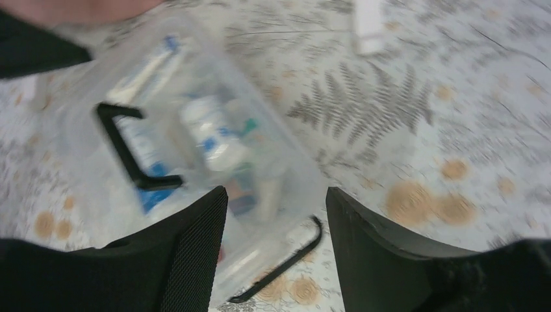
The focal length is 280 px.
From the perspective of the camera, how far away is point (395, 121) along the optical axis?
300 mm

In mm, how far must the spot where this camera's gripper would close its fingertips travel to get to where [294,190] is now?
37

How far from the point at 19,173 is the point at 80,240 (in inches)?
6.97

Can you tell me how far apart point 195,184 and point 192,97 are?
0.07m

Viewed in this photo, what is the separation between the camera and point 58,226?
1.344 feet

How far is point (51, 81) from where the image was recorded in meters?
0.46

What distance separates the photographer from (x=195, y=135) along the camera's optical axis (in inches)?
8.28

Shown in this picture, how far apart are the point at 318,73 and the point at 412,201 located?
0.18 meters

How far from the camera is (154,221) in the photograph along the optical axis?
0.690 ft

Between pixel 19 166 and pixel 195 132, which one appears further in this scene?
pixel 19 166

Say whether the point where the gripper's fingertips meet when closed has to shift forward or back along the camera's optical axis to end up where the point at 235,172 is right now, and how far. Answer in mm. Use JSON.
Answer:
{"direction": "forward", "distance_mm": 47}

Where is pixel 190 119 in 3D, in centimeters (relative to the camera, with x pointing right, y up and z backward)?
(-6.7, 3.0, -21.3)

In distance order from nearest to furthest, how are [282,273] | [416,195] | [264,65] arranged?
[416,195]
[282,273]
[264,65]

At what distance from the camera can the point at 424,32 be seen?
306 mm

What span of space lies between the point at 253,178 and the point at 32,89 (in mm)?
469

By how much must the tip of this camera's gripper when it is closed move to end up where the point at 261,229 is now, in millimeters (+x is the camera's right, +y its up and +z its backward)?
(-10, -29, -41)

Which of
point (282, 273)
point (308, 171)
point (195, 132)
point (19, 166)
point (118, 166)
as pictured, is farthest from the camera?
point (19, 166)

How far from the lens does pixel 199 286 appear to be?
3.87 inches

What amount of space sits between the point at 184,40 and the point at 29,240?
41.4 centimetres

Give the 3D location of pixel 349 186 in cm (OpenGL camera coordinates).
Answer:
(7.7, -2.9, -30.3)

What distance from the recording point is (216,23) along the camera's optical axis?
387mm

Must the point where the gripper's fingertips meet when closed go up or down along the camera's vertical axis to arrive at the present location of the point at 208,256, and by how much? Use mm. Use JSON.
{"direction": "down", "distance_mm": 20}

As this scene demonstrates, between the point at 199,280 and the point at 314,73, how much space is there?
0.29 metres

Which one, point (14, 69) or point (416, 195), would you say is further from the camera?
point (416, 195)

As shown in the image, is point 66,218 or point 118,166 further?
point 66,218

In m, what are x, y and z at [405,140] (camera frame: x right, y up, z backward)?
(0.134, 0.019, -0.294)

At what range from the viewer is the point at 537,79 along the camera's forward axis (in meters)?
0.27
